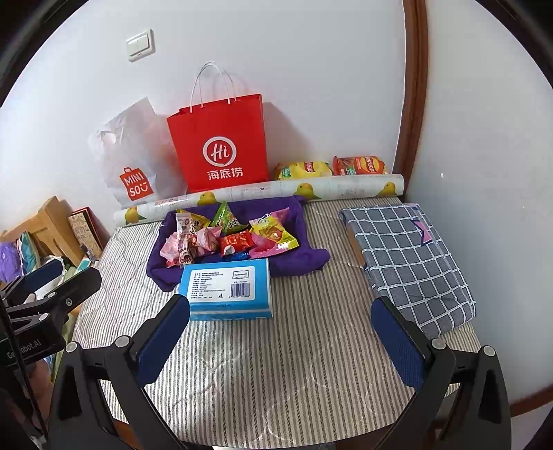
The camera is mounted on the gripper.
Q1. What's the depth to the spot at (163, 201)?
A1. 50.9 centimetres

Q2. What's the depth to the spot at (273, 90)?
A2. 48.6 centimetres

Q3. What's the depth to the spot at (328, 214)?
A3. 53.1 centimetres

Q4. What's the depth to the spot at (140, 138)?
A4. 39.4 centimetres

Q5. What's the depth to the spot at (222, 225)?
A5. 46.2 centimetres

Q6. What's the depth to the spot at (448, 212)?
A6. 49.3 centimetres

